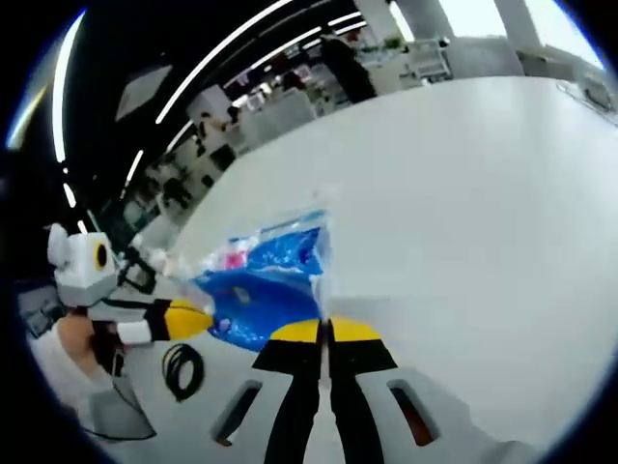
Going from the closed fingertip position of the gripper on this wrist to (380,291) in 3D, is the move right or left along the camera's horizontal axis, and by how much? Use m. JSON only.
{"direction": "right", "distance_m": 0.054}

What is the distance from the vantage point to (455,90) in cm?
45.6

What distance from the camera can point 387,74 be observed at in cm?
211.6

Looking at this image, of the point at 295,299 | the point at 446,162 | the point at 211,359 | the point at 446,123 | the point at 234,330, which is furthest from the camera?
the point at 446,123

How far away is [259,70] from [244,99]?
0.590 metres

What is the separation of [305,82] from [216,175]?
2501 mm

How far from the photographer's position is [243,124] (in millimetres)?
994

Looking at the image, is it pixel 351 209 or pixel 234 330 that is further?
pixel 351 209

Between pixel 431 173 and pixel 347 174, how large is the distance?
164mm

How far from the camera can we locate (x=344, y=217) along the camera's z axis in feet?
1.014

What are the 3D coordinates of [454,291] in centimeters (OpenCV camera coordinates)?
(13.2, 6.3, 16.1)

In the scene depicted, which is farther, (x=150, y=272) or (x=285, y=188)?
(x=150, y=272)

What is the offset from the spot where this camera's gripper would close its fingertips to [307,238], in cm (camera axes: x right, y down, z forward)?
(-2.0, -4.7, 2.1)

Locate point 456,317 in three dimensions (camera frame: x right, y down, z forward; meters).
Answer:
(0.126, 0.083, 0.143)

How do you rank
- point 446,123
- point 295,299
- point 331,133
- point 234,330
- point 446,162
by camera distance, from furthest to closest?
point 331,133 > point 446,123 > point 446,162 > point 234,330 > point 295,299

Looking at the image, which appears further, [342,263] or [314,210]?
[314,210]

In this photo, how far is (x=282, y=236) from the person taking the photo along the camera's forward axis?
17.0 centimetres

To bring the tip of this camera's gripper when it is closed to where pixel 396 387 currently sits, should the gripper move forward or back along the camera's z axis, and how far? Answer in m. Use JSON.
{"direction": "back", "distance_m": 0.078}

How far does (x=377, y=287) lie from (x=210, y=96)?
434.9cm

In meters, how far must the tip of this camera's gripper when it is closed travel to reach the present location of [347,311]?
0.088

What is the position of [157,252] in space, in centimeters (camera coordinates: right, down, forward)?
(-36.3, 5.8, 35.2)

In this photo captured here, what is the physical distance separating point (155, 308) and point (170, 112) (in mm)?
5023

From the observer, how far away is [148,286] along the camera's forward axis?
525 mm

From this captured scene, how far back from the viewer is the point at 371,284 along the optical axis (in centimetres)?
21.4

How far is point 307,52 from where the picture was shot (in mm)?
2203

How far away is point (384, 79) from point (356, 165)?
2.725 m

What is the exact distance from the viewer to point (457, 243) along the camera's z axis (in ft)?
0.624
